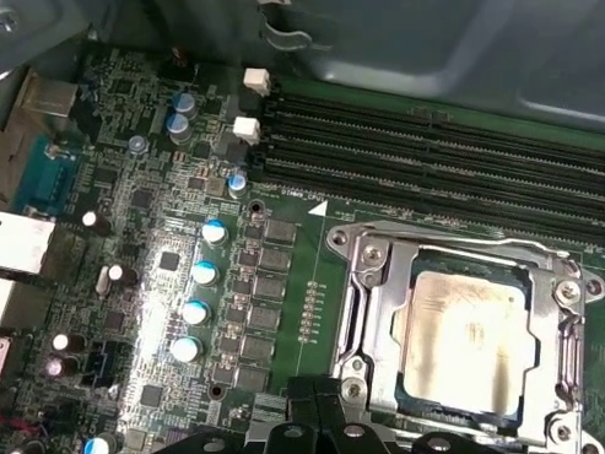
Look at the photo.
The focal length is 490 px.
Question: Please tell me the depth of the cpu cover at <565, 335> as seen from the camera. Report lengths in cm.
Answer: Approximately 17.2 centimetres

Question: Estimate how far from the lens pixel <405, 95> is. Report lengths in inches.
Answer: Approximately 7.8 inches

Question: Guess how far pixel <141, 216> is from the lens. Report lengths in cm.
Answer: Approximately 17.8 centimetres

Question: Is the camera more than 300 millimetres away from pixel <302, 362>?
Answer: No

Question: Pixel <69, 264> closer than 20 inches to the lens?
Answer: Yes

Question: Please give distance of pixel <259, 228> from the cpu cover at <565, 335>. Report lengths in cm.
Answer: Approximately 11.3 centimetres

